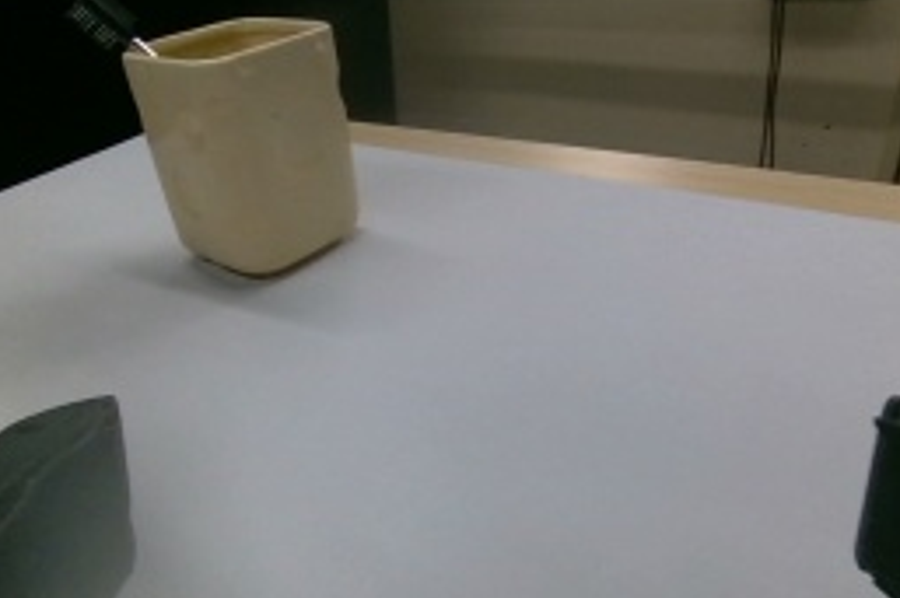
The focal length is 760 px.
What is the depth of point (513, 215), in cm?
42.1
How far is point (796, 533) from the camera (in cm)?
21.8
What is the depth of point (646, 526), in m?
0.227
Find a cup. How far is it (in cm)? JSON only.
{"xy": [236, 92], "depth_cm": 33.4}
